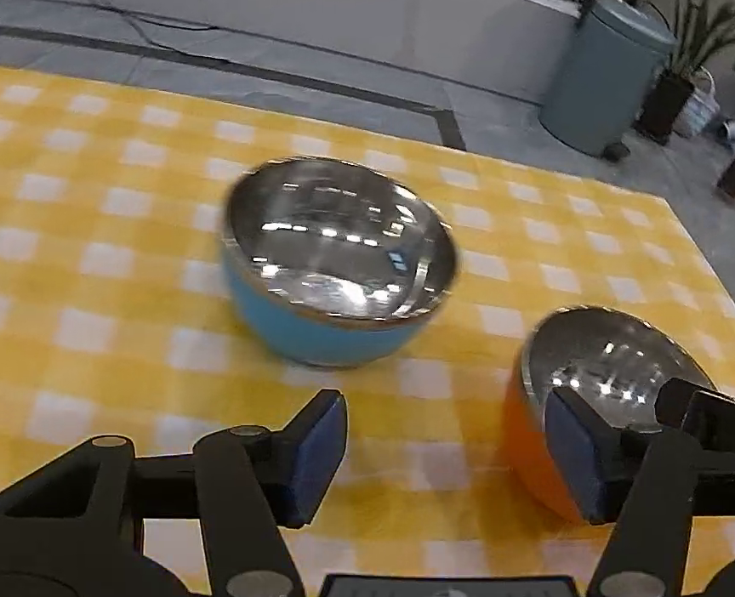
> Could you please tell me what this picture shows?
The picture shows a robotic gripper above a yellow and white checkered tablecloth with a blue bowl and an orange bowl on it.
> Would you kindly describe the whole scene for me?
Two bowls with shiny metallic insides, one blue outside and one orange, sit on a yellow and white checkered cloth. The dark fingers of a gripper reach in from the bottom of the view. Behind the table are a grey tiled floor, a grey-blue bin and a potted plant.
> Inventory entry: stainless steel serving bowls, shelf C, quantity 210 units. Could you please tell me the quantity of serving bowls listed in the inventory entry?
The inventory entry lists 210 units.
> Can you estimate how far the blue bowl located at [334, 263] is from the spot at pixel [42, 274] in centimeters? Answer in a sentence.
The straight-line distance between the spot at pixel [42, 274] and the blue bowl located at [334, 263] is 16.3 cm.
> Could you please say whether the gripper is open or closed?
It is open.
